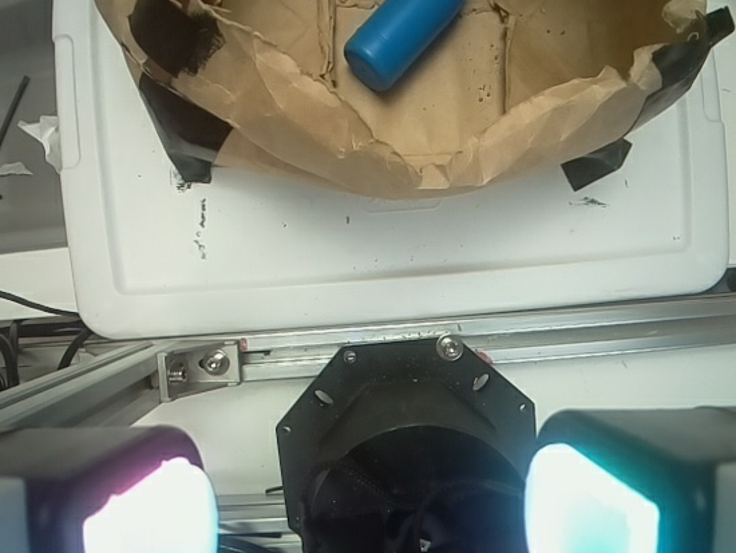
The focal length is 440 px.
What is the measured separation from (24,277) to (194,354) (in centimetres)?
16.5

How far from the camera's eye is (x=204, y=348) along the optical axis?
0.280 meters

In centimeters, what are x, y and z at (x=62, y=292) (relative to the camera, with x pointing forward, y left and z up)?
(31.5, 23.0, -1.1)

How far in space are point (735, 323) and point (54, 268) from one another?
47.8cm

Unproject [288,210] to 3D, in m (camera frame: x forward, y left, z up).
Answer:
(0.289, 0.052, 0.043)

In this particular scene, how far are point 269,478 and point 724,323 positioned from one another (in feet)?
1.027

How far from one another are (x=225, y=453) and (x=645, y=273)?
0.296m

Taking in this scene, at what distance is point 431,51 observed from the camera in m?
0.282

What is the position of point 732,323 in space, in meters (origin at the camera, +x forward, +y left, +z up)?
(0.272, -0.235, -0.029)

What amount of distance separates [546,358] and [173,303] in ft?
0.810

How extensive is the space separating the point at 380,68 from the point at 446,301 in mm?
145

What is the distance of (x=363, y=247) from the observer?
0.285m

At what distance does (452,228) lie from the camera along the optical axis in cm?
28.2

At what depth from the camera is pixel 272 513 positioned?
11.04 inches

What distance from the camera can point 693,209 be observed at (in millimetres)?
275

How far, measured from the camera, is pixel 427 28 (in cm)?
26.5

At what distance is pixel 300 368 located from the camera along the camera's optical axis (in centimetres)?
28.5

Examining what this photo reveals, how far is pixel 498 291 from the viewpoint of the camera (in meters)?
0.279
